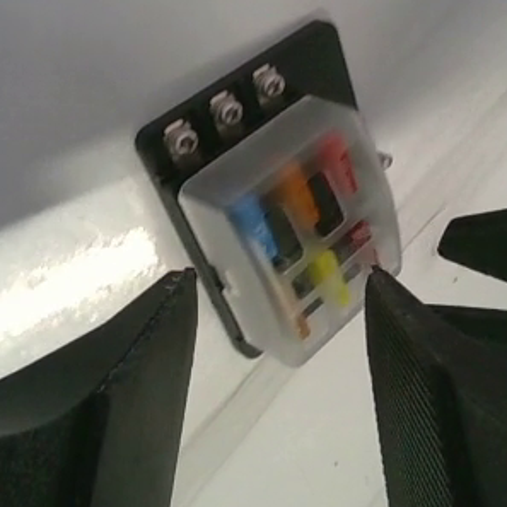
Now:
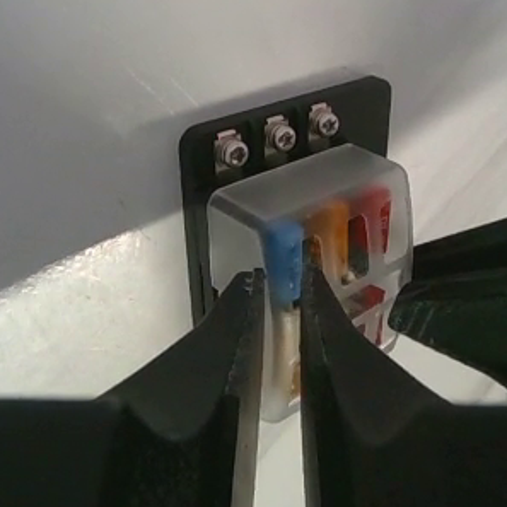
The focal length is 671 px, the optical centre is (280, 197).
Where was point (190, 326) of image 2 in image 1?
on the gripper
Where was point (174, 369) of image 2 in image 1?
on the gripper
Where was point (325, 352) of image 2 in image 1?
on the gripper
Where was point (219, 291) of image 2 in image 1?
on the gripper
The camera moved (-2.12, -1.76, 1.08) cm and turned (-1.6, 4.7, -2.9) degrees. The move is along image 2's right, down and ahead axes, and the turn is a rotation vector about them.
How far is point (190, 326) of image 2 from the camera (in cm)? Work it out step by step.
Match in image 1: it moves with the camera, so can't triangulate
Estimated depth ≈ 10.7 cm
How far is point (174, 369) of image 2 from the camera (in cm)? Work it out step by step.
Match in image 1: it moves with the camera, so can't triangulate
Estimated depth ≈ 9.0 cm
